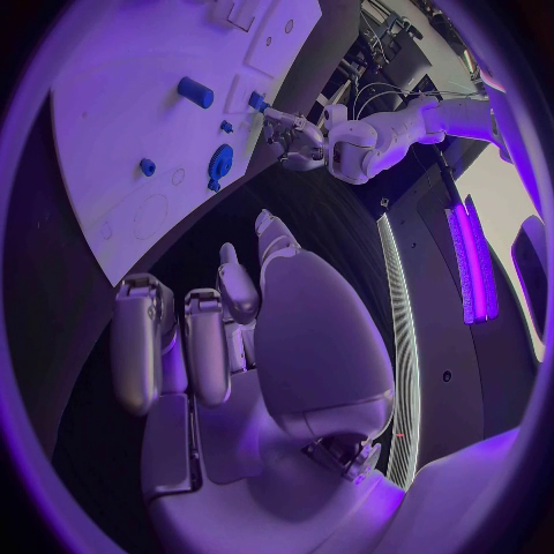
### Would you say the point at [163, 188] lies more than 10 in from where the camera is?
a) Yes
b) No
b) No

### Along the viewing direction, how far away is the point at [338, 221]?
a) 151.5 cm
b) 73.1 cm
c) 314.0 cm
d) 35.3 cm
a) 151.5 cm

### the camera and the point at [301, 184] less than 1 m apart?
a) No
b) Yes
a) No

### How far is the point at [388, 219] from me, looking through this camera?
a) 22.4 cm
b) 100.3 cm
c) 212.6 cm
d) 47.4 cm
c) 212.6 cm

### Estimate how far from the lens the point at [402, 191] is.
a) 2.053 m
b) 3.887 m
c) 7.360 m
a) 2.053 m

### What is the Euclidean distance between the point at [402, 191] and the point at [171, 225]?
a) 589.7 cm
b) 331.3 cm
b) 331.3 cm

